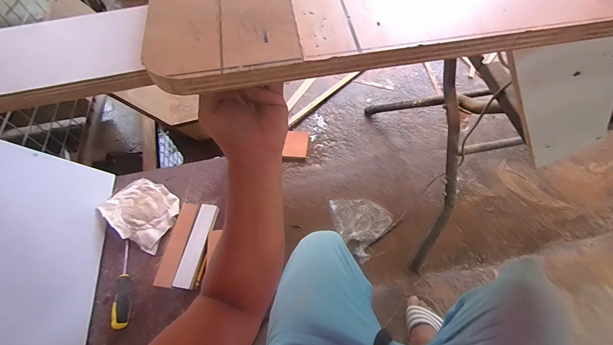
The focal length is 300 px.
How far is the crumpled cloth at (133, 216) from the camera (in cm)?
75.5
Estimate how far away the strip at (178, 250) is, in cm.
70.2
